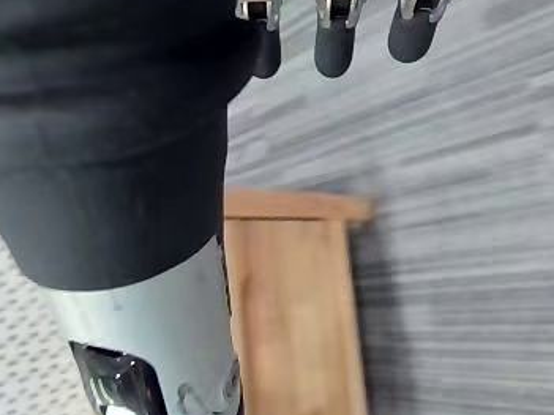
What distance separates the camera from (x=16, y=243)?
0.070 meters

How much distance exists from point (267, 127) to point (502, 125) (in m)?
0.508

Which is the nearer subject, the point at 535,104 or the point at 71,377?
the point at 71,377

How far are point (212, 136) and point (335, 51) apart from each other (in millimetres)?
120

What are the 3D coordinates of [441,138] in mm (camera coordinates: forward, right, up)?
(731, 254, 108)

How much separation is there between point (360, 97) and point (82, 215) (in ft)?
2.714

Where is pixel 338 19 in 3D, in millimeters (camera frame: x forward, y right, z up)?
(159, 21, 65)

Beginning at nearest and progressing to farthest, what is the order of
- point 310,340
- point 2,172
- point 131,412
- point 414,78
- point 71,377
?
point 2,172
point 131,412
point 71,377
point 310,340
point 414,78

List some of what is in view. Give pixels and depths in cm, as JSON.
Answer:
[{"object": "cabinet", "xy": [291, 347], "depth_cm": 54.5}]

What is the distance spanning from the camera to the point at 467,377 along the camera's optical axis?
69.6 cm

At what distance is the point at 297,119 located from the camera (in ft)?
3.175

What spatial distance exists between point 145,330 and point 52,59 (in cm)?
4.9

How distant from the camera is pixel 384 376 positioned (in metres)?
0.799

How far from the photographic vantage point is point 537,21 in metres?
0.631

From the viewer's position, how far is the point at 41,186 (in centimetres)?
6.0

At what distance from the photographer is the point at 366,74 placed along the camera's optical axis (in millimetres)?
839

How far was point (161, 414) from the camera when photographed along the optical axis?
9.4 centimetres

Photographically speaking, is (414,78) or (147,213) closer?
(147,213)
